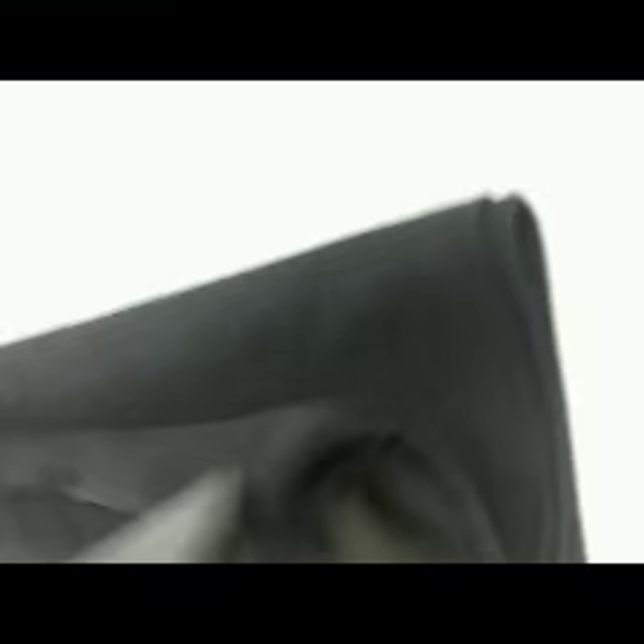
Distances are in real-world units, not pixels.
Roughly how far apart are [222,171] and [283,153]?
0.034m

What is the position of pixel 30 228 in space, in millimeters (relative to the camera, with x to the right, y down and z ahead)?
(-134, -70, 355)

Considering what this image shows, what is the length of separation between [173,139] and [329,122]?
0.263ft

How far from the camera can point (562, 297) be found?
0.175 meters

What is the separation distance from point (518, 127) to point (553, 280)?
4.1cm

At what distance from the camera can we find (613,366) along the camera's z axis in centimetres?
17.2

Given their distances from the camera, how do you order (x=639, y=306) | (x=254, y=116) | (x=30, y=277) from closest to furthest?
(x=639, y=306)
(x=254, y=116)
(x=30, y=277)

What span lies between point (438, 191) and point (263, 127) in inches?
2.92

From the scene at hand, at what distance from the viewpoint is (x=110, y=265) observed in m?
0.315

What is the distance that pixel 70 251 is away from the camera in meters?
0.335

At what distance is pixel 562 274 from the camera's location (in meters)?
0.175

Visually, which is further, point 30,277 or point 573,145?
point 30,277

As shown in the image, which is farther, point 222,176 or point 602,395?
point 222,176

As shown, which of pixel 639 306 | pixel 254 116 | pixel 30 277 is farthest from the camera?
pixel 30 277

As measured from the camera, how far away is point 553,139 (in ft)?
0.555

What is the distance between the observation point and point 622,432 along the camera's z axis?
17.5 centimetres

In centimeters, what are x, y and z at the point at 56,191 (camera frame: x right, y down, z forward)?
(-11.4, -8.5, 33.6)

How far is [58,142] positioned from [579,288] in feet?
0.842

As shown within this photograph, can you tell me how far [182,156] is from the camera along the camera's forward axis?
0.268 metres

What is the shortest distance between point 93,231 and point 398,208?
170 millimetres

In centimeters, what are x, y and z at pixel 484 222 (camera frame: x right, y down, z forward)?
(5.5, -3.6, 17.6)

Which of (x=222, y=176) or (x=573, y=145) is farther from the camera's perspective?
(x=222, y=176)

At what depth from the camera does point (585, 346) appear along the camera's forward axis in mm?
176
